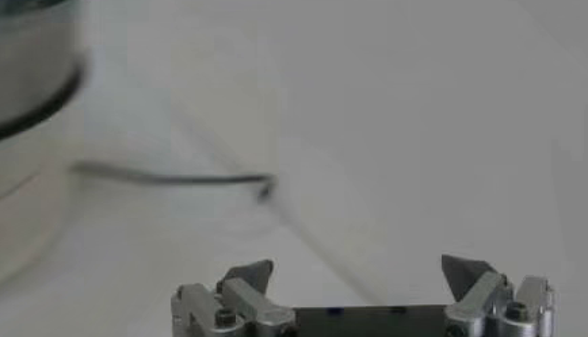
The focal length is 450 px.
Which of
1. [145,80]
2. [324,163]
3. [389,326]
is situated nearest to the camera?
[389,326]

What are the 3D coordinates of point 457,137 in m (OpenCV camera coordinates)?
(0.139, -0.027, 0.367)

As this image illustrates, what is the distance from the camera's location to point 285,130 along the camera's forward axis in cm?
47.2

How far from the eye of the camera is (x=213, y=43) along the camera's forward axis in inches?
19.57

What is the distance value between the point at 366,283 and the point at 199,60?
306mm

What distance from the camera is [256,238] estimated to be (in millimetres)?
519

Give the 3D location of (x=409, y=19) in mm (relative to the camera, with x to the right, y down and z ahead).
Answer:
(97, -125, 365)

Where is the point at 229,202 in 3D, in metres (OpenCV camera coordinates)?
(-0.075, 0.041, 0.550)

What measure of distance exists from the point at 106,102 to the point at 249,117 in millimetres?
203

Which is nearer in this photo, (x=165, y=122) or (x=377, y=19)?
(x=377, y=19)

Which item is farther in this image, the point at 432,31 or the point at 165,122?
the point at 165,122

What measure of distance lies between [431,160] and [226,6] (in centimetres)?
26.3

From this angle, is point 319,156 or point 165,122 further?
point 165,122

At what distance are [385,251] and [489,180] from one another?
0.130 metres

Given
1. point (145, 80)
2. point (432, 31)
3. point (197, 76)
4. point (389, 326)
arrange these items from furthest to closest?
point (145, 80), point (197, 76), point (432, 31), point (389, 326)

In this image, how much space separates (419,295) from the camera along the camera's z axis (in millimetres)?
430

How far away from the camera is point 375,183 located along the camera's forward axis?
1.394ft

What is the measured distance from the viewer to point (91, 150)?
0.530m

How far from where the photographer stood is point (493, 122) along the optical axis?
346mm

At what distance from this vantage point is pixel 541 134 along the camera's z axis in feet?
1.076

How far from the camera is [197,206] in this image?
54.0cm

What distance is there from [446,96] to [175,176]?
1.093 feet

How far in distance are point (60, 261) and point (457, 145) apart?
1.225 ft
